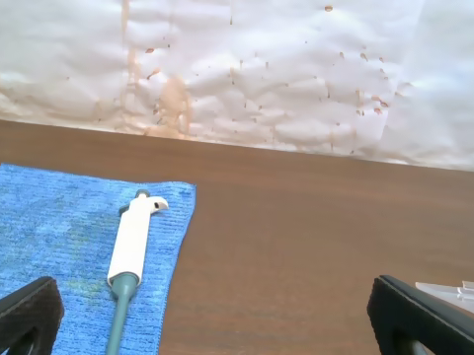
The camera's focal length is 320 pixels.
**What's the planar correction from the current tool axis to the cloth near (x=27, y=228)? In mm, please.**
222 to the left, 140 down

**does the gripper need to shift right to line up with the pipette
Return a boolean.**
false

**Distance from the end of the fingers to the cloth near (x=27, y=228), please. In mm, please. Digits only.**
341

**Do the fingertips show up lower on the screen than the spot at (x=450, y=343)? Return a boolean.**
false

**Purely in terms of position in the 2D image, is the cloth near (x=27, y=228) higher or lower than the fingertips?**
higher

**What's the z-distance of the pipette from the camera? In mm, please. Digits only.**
326

